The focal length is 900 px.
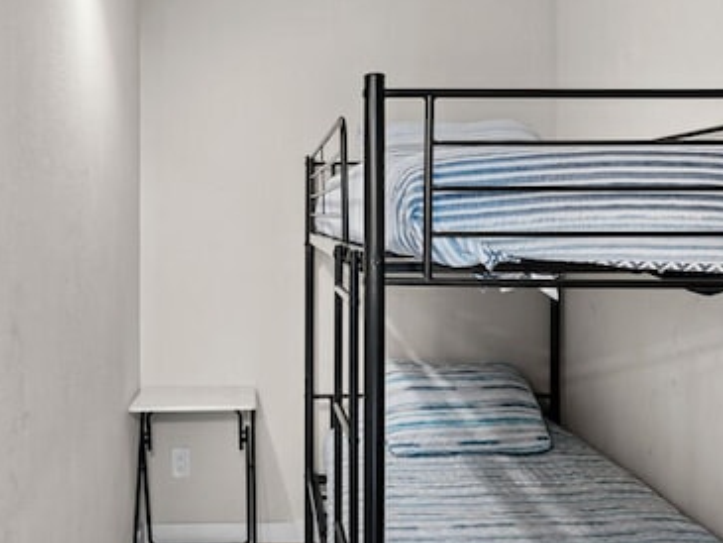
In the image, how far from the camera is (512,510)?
2719 mm

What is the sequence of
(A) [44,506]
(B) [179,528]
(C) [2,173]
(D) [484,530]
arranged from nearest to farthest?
(C) [2,173]
(A) [44,506]
(D) [484,530]
(B) [179,528]

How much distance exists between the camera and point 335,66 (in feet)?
11.8

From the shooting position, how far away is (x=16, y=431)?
175cm

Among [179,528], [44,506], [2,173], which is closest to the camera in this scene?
[2,173]

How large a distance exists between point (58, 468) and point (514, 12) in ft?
8.45

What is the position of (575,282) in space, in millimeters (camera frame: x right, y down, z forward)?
(404, 19, 1760)

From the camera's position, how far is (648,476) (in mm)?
3044

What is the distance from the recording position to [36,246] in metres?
1.90

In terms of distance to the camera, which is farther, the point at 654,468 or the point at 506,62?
the point at 506,62

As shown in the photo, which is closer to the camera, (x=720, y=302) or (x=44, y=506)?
(x=44, y=506)

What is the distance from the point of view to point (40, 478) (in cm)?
195

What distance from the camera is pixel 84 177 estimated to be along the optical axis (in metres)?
2.41

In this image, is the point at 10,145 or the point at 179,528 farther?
the point at 179,528

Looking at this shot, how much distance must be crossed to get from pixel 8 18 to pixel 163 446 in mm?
2298

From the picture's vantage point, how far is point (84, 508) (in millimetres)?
2436

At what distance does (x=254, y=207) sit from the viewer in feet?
11.9

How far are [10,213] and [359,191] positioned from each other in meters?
0.85

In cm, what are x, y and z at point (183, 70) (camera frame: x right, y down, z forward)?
(-72, -81, 354)

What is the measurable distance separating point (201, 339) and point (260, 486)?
2.14 feet

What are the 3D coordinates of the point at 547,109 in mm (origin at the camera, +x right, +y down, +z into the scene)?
(770, -676, 3802)

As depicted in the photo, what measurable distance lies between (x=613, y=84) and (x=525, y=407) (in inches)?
47.6

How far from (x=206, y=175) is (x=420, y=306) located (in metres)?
1.02
